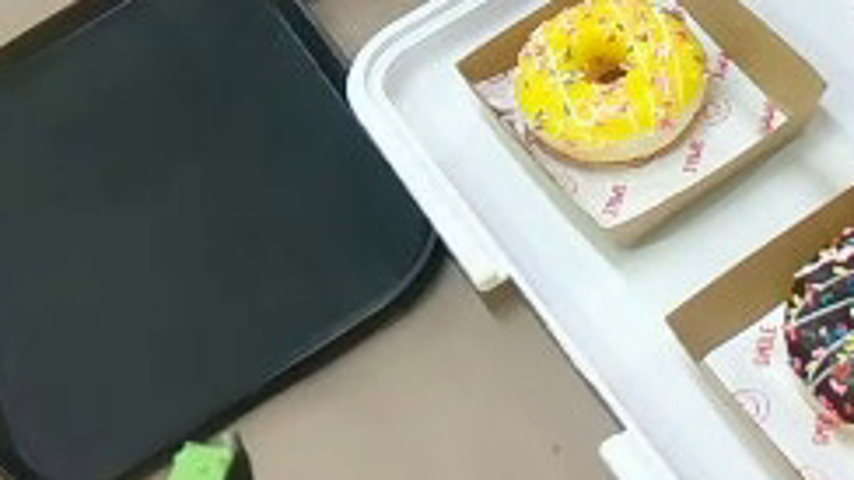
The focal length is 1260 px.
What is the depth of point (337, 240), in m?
0.623
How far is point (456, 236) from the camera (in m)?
0.576
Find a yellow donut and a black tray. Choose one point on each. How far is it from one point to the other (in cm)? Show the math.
Yellow donut: at (607, 85), depth ≈ 61.7 cm
Black tray: at (166, 222), depth ≈ 65.7 cm
Gap in the image plane ≈ 24.6 cm
Depth gap = 65.7 - 61.7 = 4.0 cm
Distance = sqrt(gap in the image plane^2 + depth gap^2) = sqrt(24.6^2 + 4.0^2) = 24.9 cm
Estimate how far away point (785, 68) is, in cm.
59.4
